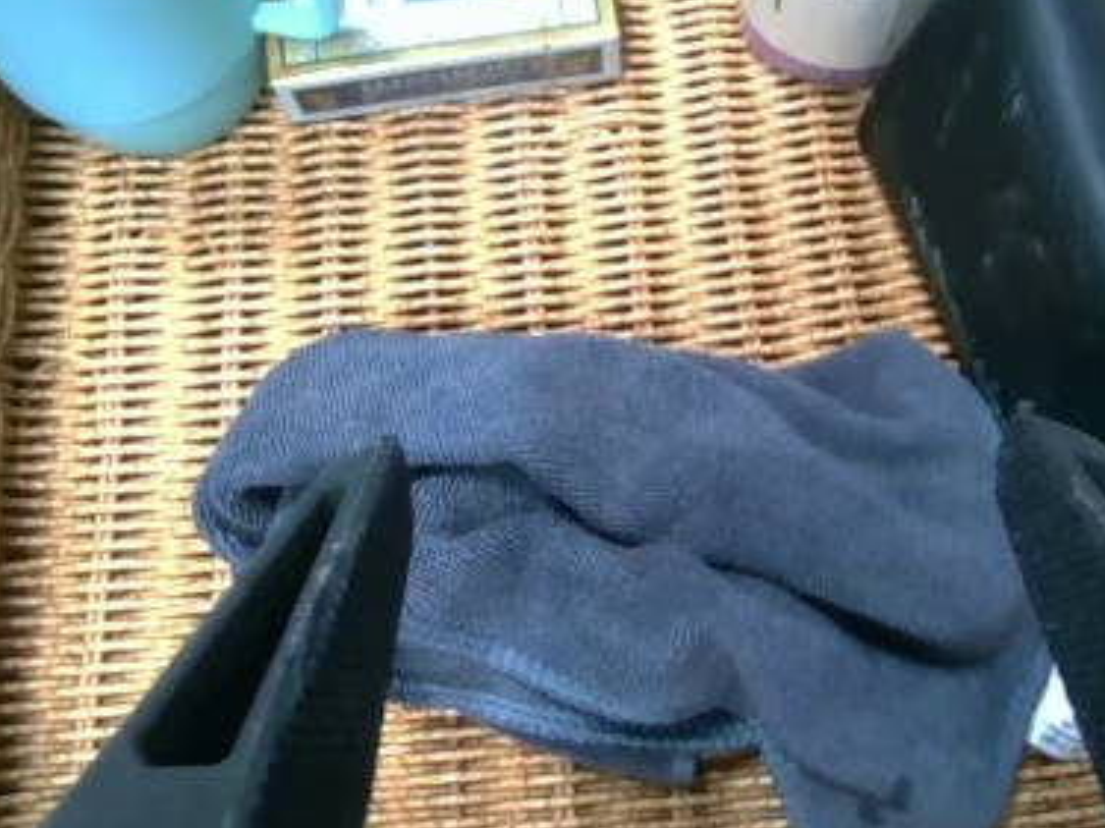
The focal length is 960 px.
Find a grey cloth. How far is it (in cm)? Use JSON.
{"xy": [646, 564], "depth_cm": 22.5}
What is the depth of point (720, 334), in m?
0.261
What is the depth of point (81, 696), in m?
0.235
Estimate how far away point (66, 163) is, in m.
0.274
